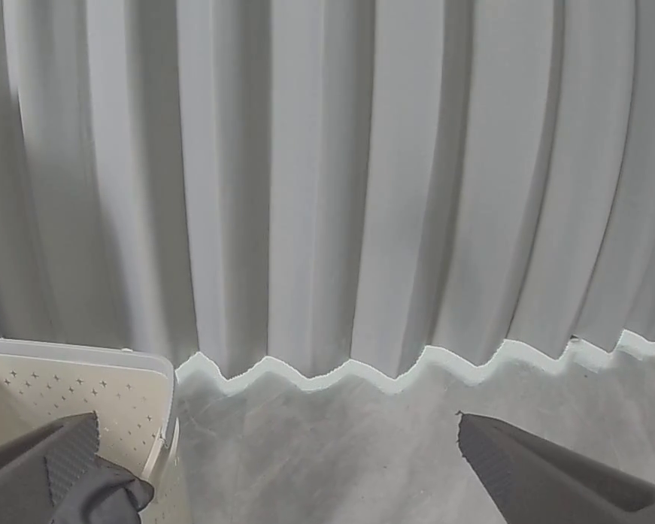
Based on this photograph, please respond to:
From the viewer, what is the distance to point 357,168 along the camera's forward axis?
781mm

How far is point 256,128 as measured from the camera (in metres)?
0.730

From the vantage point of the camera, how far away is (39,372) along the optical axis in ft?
1.578

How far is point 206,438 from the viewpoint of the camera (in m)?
0.773

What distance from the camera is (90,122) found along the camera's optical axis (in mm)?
715

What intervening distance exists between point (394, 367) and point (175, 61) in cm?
83.9

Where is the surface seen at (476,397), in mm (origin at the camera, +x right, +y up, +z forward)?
(368, -333, 929)

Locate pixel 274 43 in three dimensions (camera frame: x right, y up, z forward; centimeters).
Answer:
(-9.6, 42.4, 68.7)

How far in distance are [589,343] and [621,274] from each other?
0.244 meters

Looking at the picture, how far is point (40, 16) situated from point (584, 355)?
5.262 ft

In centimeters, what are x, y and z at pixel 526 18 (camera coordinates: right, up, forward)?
(41.2, 47.0, 65.9)

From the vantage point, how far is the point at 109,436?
1.773ft

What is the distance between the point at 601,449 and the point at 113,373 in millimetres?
989

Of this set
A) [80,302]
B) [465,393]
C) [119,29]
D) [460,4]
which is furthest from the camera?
[465,393]

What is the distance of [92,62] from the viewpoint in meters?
0.657

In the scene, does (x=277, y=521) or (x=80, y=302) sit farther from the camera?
(x=80, y=302)

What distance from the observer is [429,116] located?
70.5 cm

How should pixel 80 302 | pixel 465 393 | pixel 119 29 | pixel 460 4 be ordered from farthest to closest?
1. pixel 465 393
2. pixel 80 302
3. pixel 460 4
4. pixel 119 29

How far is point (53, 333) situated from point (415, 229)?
3.116 ft

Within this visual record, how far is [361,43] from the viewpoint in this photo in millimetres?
677

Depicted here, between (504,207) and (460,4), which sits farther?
(504,207)

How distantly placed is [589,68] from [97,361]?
42.89 inches

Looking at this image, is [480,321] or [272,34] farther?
[480,321]
